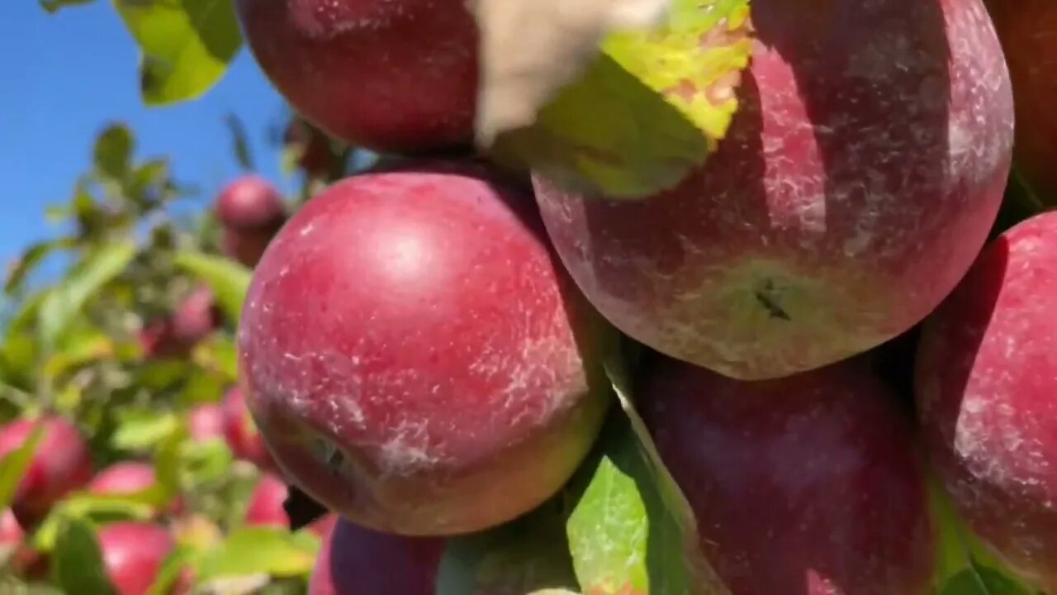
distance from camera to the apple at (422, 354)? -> ~32.1 cm
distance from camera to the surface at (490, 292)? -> ~32.6 cm
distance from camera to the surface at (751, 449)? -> ~31.9 cm
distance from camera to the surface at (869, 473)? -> ~31.7 cm
